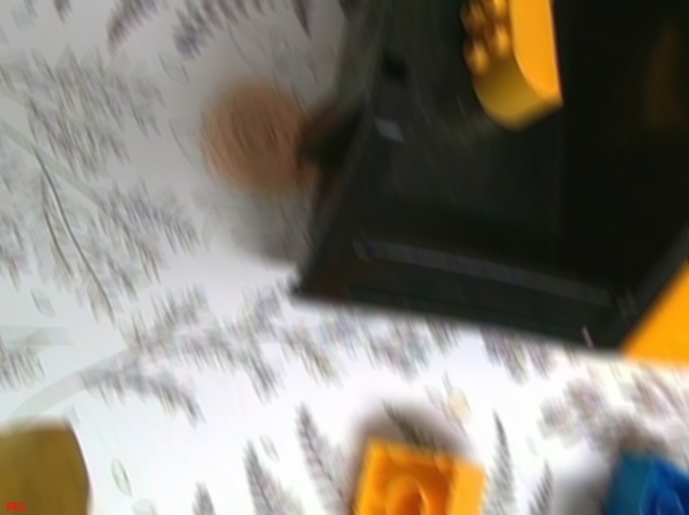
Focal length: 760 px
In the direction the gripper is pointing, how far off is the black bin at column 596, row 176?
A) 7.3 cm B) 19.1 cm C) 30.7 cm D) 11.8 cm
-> B
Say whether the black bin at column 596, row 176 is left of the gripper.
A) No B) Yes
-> A
